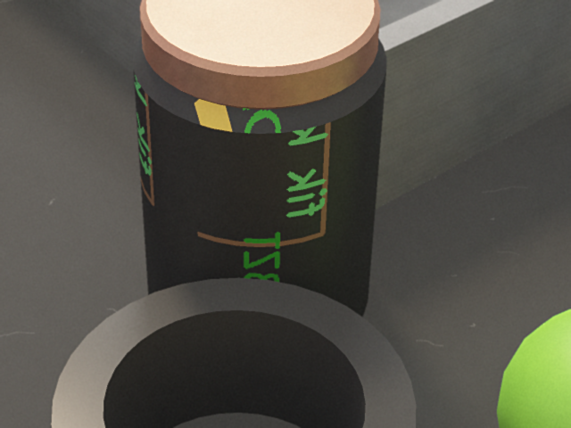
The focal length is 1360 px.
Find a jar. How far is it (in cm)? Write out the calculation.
Pixel: (260, 142)
Edge pixels: (139, 158), (378, 158)
Span in the image = 378 - 139 = 239 px
Real span: about 7.6 cm
Distance = focal length * real span / span in the image = 1360 * 7.6 / 239 = 43.2 cm
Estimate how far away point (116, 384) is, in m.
0.41
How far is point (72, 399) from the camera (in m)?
0.39
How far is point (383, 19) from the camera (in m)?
0.64
